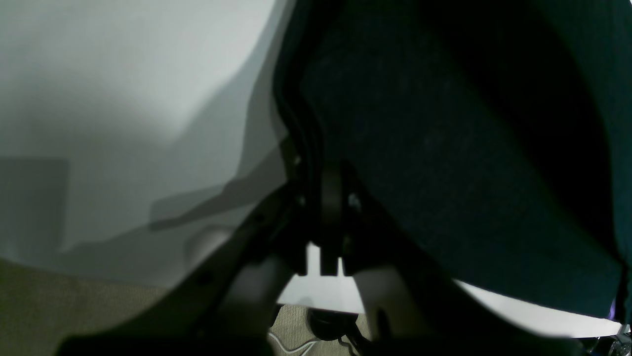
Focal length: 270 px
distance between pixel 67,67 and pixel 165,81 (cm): 3
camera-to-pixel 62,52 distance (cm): 8
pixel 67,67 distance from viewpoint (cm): 8
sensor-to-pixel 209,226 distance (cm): 11
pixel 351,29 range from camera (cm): 11
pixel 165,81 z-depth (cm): 9
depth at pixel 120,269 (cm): 10
